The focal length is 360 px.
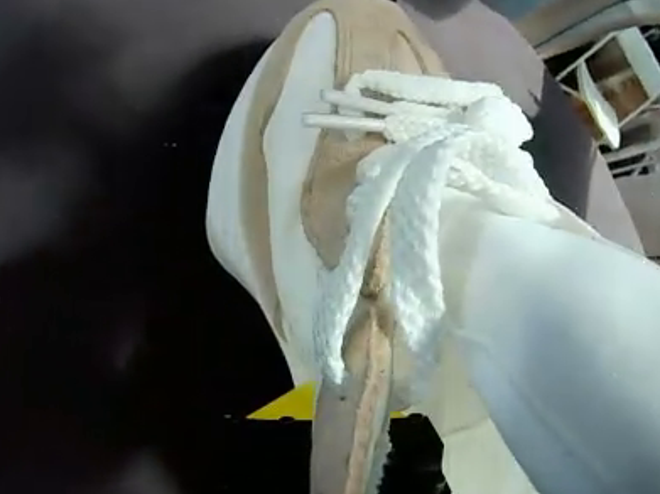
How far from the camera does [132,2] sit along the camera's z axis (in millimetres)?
155

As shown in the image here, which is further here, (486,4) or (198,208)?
(486,4)

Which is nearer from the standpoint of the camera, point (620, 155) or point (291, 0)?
point (291, 0)

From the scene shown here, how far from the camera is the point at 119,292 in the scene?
14.4 cm

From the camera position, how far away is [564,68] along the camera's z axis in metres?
1.270

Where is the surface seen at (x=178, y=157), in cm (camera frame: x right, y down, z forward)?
(-7.5, -4.4, 16.2)

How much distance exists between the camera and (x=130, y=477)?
131 millimetres

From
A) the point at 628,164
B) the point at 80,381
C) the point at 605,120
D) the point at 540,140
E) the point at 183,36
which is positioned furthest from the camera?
the point at 628,164

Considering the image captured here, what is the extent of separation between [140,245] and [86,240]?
1.10 inches

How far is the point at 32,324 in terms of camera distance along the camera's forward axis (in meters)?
0.122

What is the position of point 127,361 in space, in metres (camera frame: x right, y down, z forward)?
(-0.094, 0.054, 0.141)

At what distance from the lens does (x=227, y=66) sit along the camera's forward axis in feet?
0.582

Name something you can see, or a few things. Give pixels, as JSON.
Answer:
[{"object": "shoe", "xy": [301, 169]}]

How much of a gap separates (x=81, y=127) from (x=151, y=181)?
51mm

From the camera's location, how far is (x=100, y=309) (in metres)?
0.139

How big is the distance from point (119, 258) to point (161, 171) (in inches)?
1.86

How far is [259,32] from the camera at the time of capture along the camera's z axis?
0.615 ft

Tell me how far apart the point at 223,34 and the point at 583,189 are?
1.259ft
